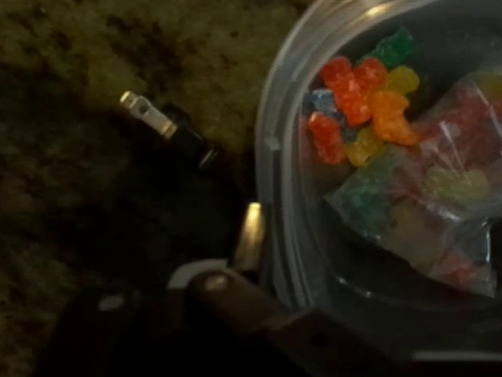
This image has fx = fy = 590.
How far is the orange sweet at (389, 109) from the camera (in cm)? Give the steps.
Physical span ≈ 2.3 cm
Edges: (383, 89), (399, 144)
Span in the image = √((399 − 383)² + (144 − 89)²) = 57 px
Depth = focal length × physical span ÷ span in the image = 590 × 2.3 ÷ 57 = 23.8 cm
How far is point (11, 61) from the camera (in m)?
0.226
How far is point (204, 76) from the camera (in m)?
0.241
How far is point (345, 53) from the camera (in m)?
0.233
